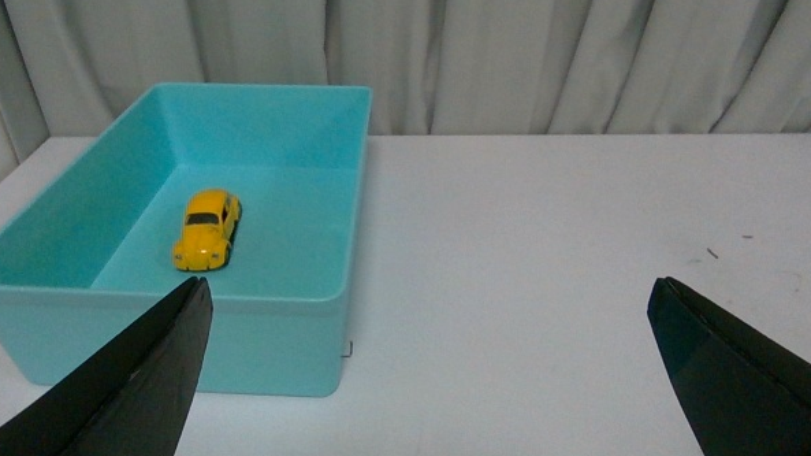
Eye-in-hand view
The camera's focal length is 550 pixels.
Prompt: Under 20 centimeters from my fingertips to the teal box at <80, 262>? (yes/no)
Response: no

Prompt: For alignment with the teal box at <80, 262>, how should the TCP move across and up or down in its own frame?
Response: left 24.4 centimeters, down 21.5 centimeters

